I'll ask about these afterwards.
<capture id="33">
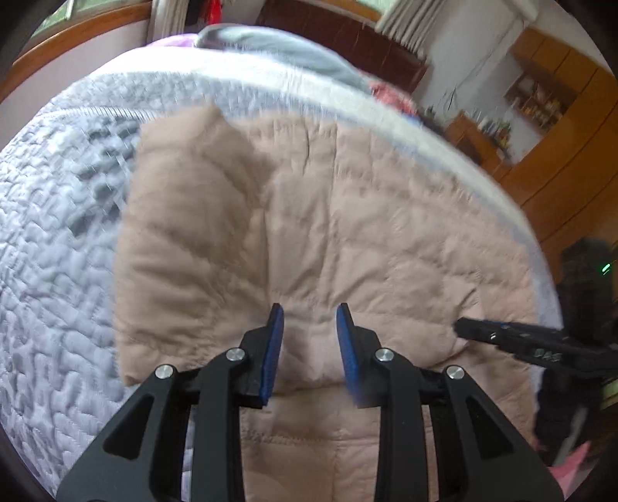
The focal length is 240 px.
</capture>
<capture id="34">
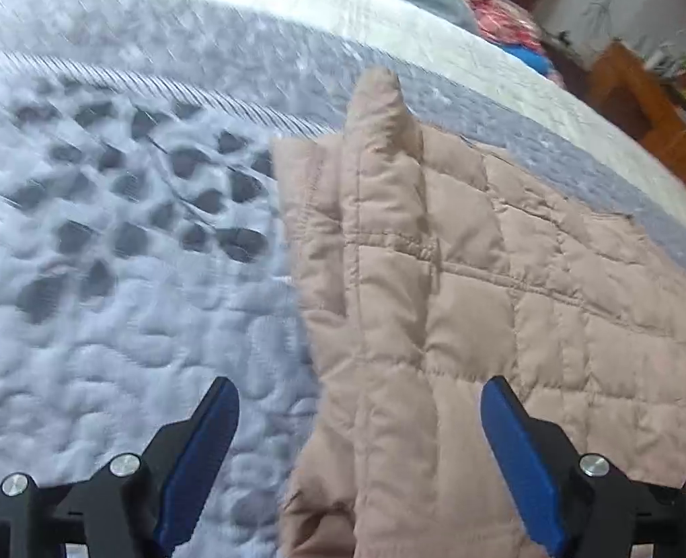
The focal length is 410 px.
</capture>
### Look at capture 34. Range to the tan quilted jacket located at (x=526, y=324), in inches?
Approximately 7.9 inches

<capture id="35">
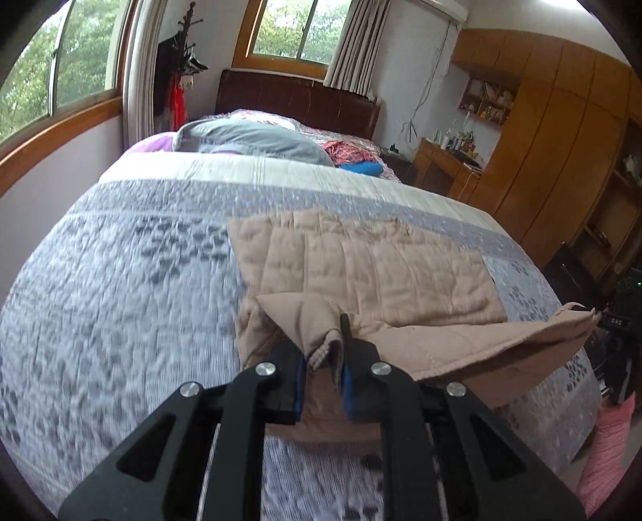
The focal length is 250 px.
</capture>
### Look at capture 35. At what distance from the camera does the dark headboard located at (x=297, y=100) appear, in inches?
Approximately 92.0 inches

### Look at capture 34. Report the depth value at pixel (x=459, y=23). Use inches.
Approximately 28.9 inches

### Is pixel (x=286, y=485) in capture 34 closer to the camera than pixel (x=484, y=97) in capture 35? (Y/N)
Y

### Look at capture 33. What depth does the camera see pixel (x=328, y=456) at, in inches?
Approximately 4.5 inches

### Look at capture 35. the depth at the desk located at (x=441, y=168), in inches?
Approximately 103.1 inches

